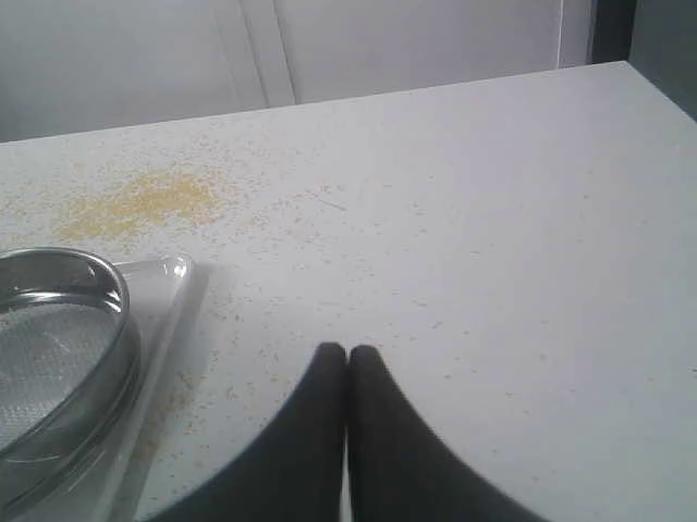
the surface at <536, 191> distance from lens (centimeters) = 46
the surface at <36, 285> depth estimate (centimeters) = 42
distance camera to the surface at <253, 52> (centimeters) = 108
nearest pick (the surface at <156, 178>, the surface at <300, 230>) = surface at <300, 230>
